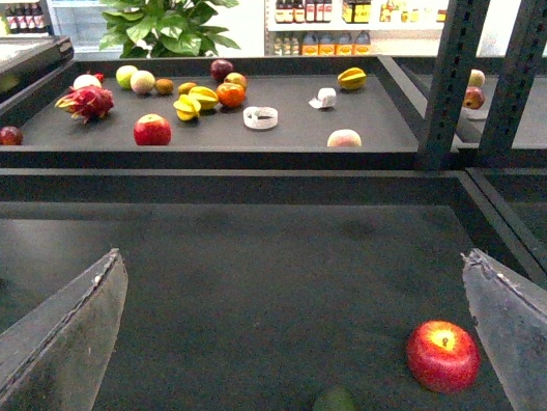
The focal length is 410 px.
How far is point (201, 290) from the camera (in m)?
0.653
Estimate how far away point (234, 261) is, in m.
0.705
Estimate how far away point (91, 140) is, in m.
1.110
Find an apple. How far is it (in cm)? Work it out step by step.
Location: (443, 356)
Endpoints: (443, 321), (443, 392)
Span in pixels = 392 - 321 = 71 px
Real span ~ 8.1 cm
Depth = focal length * real span / span in pixels = 410 * 8.1 / 71 = 46.8 cm
